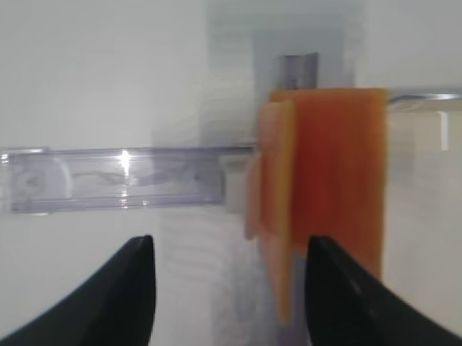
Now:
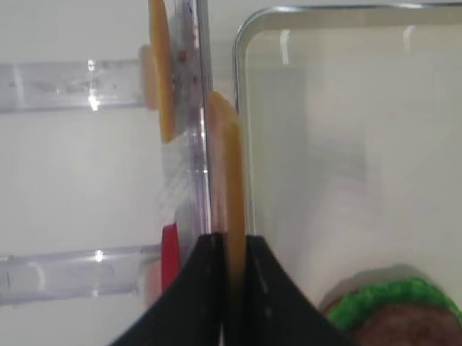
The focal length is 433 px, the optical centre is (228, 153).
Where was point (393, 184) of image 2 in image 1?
out of view
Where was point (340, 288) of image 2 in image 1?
out of view
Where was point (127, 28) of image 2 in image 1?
[216, 110]
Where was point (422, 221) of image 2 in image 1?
out of view
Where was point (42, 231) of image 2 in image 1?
hidden
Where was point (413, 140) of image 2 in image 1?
out of view
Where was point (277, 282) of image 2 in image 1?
on the gripper
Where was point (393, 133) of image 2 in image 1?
out of view
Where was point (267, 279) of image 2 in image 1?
on the gripper
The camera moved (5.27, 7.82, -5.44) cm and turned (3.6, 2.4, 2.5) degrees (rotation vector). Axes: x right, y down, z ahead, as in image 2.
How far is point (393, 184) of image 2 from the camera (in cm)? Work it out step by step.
In image 1: out of view, so can't triangulate
Depth by eye ≈ 33.4 cm
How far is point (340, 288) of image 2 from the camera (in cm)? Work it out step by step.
In image 1: out of view, so can't triangulate
Depth by eye ≈ 33.9 cm
